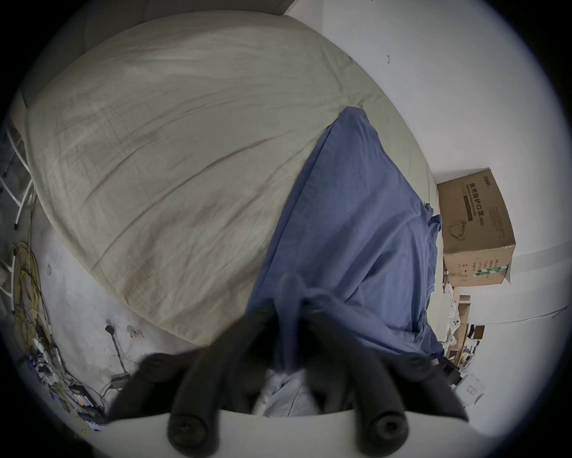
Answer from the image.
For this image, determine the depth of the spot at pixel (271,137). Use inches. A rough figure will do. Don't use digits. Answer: Seven inches.
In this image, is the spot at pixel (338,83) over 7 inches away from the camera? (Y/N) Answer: Y.
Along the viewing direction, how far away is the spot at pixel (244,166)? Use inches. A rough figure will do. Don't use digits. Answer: Six inches.
